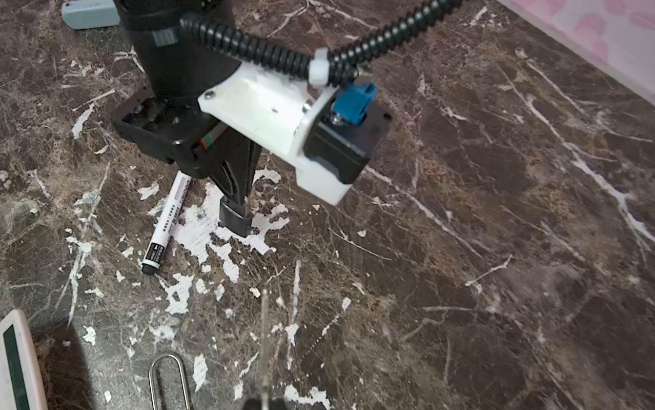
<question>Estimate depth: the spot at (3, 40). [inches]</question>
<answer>About 16.0 inches</answer>
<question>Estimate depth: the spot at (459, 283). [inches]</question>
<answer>About 13.8 inches</answer>
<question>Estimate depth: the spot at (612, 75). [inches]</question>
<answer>About 18.8 inches</answer>
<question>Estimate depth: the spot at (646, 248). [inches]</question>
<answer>About 15.3 inches</answer>
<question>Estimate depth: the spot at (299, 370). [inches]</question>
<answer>About 11.8 inches</answer>
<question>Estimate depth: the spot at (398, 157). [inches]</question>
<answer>About 15.8 inches</answer>
